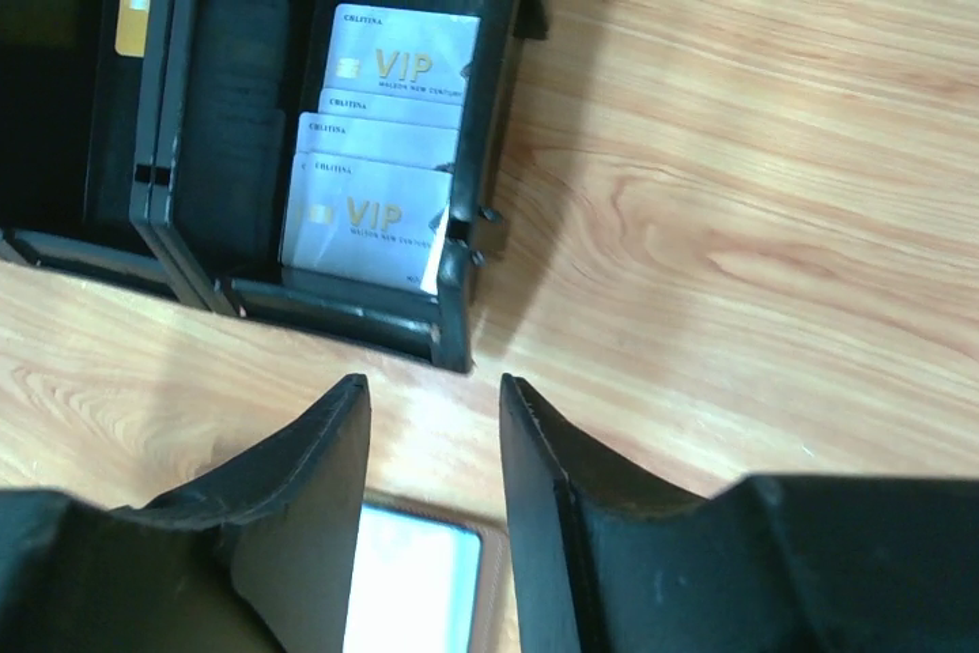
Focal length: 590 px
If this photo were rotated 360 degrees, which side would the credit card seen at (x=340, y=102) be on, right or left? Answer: left
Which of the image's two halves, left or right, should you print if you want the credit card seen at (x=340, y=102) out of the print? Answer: right
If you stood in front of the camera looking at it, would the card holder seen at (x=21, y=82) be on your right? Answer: yes
